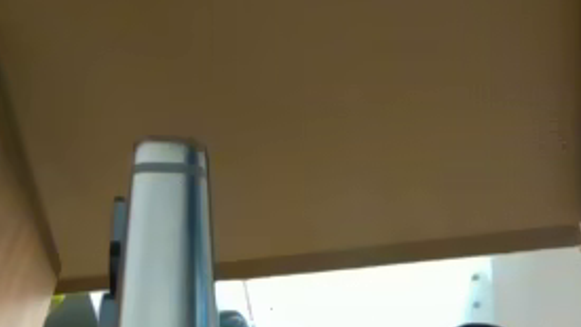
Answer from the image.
Tell me if point x=444, y=138 is beyond 2000 mm from the camera.
no
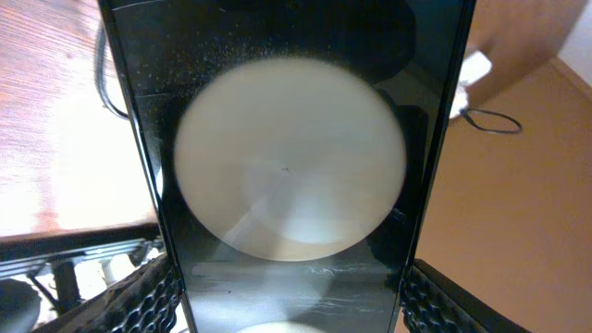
Tell me if point x=53, y=152 is beyond 110 mm from the camera.
yes
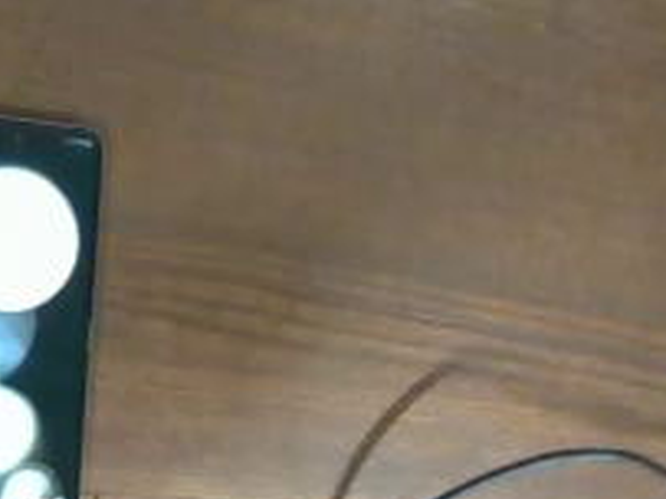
Tell me if point x=34, y=333 is beyond 900 mm from the camera.
no
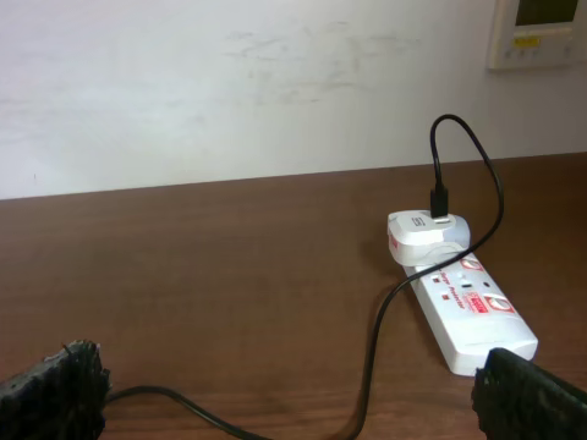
Tell me if point x=466, y=171 is beyond 1000 mm from the camera.
no
